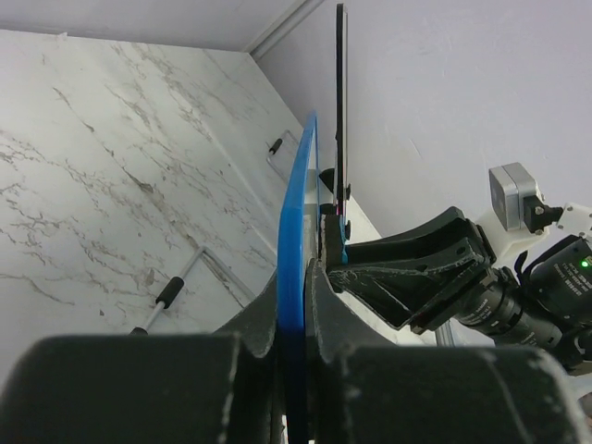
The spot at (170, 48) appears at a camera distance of 47 cm.
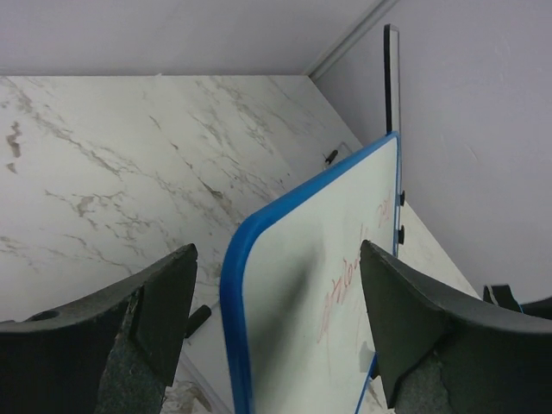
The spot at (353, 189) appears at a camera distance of 20 cm.
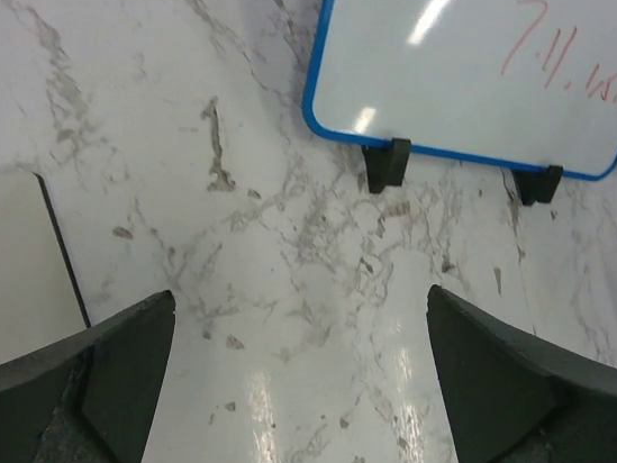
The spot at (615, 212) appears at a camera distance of 43 cm.
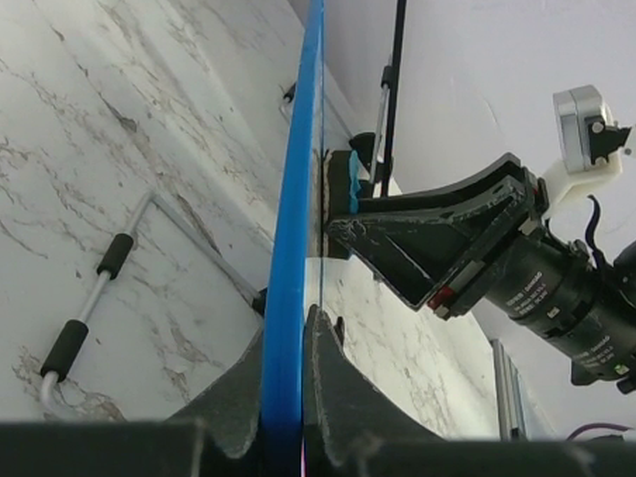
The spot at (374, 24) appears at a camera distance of 80 cm.
